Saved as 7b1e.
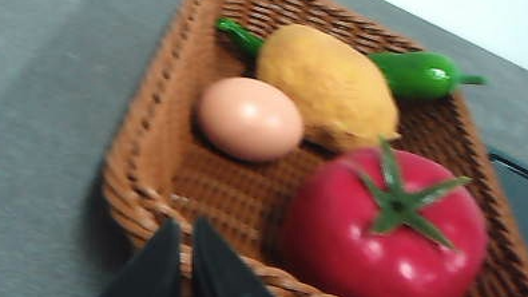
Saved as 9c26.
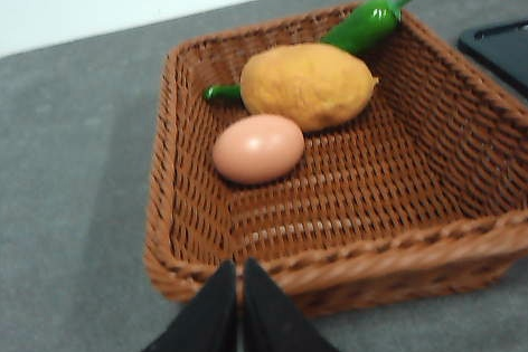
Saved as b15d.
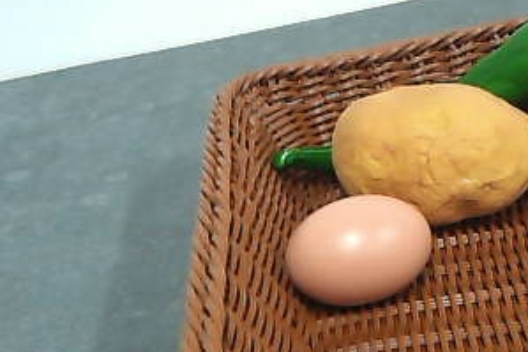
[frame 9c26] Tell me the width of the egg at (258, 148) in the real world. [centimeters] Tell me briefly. Around 5.9 centimetres, I'd say.
